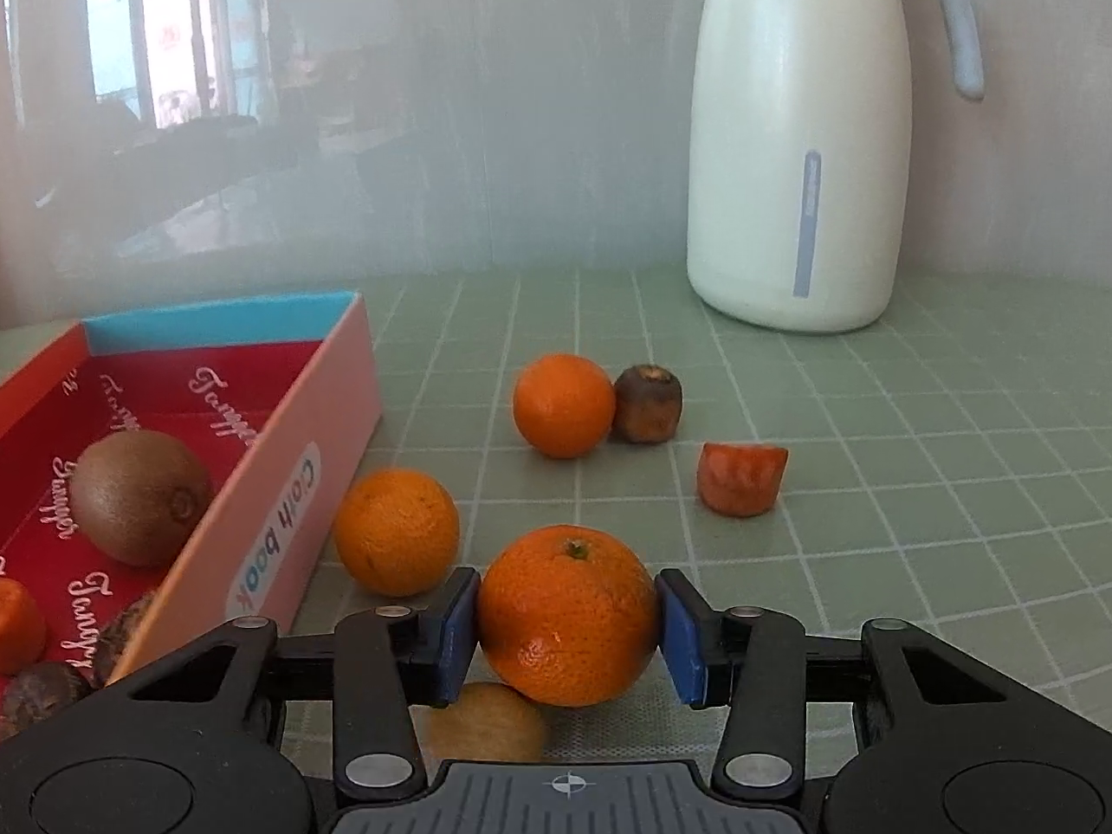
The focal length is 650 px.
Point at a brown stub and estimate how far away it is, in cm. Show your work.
Position in the image: (649, 404)
Edge pixels: (646, 444), (649, 364)
Apparent size = √((649 − 646)² + (444 − 364)²) = 80 px
Physical size ≈ 3.1 cm
Depth = focal length × physical size / apparent size = 650 × 3.1 / 80 = 25.2 cm
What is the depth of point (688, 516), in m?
0.218
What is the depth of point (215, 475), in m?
0.240
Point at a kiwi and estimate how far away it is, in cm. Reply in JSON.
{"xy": [139, 497], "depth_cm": 17.7}
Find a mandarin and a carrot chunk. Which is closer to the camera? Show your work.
Mandarin: pixel (568, 616), depth ≈ 11.9 cm
Carrot chunk: pixel (741, 477), depth ≈ 20.7 cm
Compare the depths: 11.9 < 20.7
Closer to the camera: mandarin
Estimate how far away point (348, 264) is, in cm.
45.6
